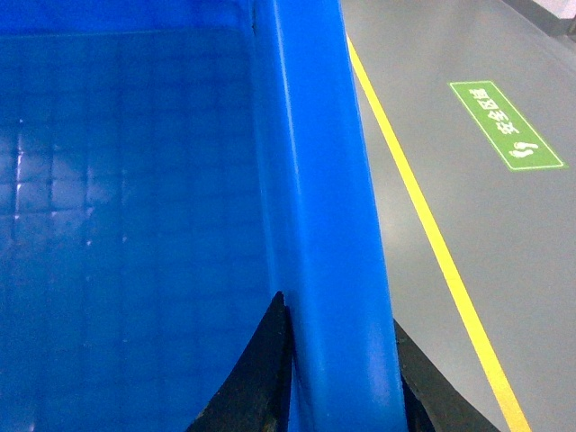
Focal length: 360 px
**Question:** Depth check: which is nearer the camera, the spot at pixel column 69, row 167 or the spot at pixel column 454, row 310?
**Answer:** the spot at pixel column 69, row 167

**Question:** closer to camera: the spot at pixel column 84, row 309 or the spot at pixel column 346, row 168?
**Answer:** the spot at pixel column 346, row 168

**Question:** What's the depth to the spot at pixel column 100, row 382? A rough figure will do.
**Answer:** 0.20 m

**Question:** how far is the spot at pixel column 454, row 310 from the spot at pixel column 69, row 167 in real life
A rough figure will do.
**Answer:** 1.23 m

**Question:** At what distance from the camera does the spot at pixel column 31, row 400 appear? A rough figure will do.
**Answer:** 0.19 m

**Question:** Roughly how far is the spot at pixel column 31, row 400 from the spot at pixel column 100, row 382 in the actual scene? A rough figure will do.
**Answer:** 0.04 m

